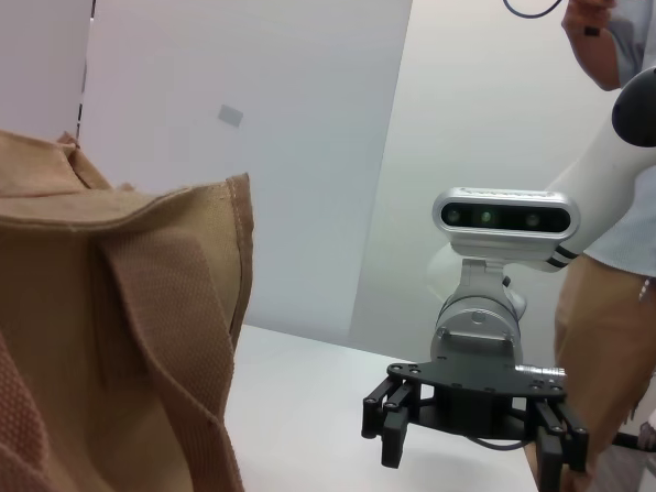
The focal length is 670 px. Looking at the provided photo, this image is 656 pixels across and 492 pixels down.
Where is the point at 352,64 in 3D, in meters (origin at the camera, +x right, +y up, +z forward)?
(0.030, 0.224, 0.832)

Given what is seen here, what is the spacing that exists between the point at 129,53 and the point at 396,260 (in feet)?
4.110

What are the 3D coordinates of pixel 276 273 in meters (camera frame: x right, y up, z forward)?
(-0.067, -0.036, 0.869)

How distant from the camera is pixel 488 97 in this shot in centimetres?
190.8

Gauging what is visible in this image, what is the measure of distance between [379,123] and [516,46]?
1211 mm

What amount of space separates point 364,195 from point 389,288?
1178 millimetres

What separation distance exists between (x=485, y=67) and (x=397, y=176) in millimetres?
386

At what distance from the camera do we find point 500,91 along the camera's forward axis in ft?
6.243

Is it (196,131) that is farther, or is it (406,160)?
(406,160)

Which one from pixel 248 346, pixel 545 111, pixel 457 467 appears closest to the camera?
pixel 457 467

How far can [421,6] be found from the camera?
1.900 meters

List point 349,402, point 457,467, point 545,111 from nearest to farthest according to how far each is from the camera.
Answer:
point 457,467
point 349,402
point 545,111

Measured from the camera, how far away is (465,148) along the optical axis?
6.337 ft

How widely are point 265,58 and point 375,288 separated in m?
1.240

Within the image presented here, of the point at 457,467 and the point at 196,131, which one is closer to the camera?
the point at 457,467

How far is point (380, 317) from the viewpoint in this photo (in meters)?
2.016

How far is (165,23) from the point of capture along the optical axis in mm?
852

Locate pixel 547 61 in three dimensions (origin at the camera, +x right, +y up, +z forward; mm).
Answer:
(607, 512, 1881)

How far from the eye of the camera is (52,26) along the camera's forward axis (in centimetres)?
78.4

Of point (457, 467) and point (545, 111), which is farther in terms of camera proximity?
point (545, 111)

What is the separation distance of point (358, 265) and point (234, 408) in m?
0.308

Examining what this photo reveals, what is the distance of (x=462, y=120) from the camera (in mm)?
1923

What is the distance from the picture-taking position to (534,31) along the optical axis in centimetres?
187.6
